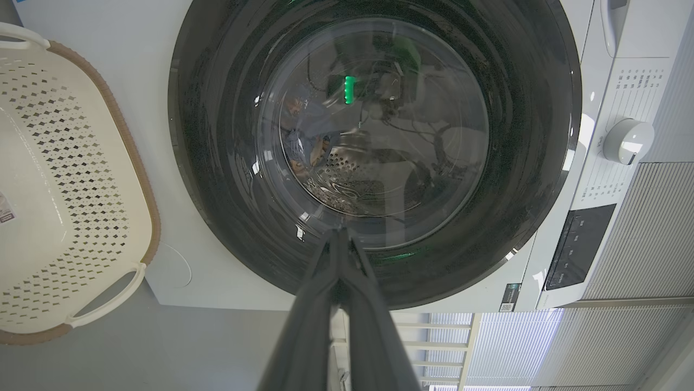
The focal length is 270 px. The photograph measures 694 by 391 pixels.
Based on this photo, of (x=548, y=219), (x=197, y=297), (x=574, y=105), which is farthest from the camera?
(x=197, y=297)

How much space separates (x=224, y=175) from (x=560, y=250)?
474 millimetres

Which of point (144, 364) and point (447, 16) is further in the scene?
point (144, 364)

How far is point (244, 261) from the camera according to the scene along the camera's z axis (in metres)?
0.38

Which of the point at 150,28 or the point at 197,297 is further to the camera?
the point at 197,297

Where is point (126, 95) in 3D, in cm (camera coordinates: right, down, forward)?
(-29.0, -12.6, 33.2)

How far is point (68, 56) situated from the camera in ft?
0.90

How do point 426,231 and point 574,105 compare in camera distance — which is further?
point 426,231

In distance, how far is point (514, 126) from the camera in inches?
11.25

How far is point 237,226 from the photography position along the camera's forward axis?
14.21 inches

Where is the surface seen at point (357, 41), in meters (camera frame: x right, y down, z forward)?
(0.012, -0.172, 0.297)

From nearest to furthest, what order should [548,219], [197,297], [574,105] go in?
1. [574,105]
2. [548,219]
3. [197,297]

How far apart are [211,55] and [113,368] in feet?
1.82

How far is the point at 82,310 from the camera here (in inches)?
11.23

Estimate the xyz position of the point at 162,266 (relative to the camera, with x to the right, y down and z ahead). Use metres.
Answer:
(-0.335, 0.136, 0.469)

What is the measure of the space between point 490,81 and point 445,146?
0.286 ft

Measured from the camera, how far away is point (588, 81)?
280mm

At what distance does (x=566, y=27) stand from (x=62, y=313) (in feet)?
1.96

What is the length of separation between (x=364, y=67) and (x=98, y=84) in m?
0.33

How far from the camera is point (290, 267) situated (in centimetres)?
38.2

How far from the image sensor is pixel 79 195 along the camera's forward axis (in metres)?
0.37

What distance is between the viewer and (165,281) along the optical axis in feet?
1.60

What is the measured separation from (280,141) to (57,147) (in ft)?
1.03
